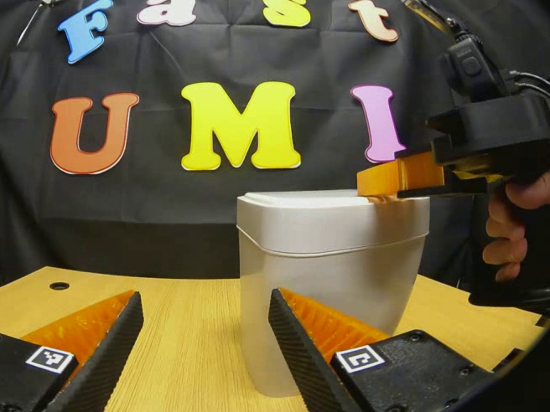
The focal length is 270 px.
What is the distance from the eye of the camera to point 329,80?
2.464 feet

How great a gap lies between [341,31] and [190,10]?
554 millimetres

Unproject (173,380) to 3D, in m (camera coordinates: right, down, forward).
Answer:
(-0.111, 0.268, 0.265)

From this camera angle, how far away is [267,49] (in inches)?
28.29

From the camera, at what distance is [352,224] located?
0.653ft

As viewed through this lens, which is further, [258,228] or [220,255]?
[220,255]

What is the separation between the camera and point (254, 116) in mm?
700

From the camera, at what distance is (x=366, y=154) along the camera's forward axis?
77.9 cm

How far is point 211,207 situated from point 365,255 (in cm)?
51.4

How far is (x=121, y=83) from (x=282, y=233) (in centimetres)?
75.9

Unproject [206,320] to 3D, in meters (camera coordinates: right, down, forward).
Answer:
(-0.113, 0.243, 0.444)

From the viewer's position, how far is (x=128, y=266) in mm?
608

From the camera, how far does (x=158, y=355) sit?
0.315 meters

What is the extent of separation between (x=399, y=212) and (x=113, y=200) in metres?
0.652

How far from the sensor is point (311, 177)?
0.748 m

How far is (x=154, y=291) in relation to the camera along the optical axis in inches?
21.00

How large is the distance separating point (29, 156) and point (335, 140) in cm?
91.8

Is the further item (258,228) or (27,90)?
(27,90)

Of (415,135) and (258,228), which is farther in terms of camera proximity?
(415,135)

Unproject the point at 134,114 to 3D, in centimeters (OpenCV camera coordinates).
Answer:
(-38.3, -29.1, 63.0)

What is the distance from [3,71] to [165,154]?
72.1 centimetres
